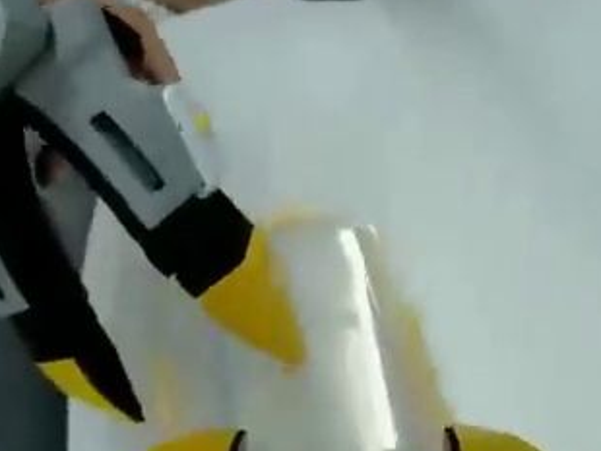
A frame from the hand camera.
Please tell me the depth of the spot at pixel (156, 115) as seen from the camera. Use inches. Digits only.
3.9

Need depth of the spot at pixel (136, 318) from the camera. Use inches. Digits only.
10.7

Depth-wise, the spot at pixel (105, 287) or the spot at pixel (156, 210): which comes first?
spot at pixel (156, 210)

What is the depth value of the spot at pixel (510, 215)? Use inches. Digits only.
10.3

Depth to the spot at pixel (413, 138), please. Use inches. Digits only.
12.5

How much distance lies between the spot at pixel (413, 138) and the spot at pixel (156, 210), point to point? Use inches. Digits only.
10.1

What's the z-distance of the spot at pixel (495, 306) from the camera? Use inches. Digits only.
9.0

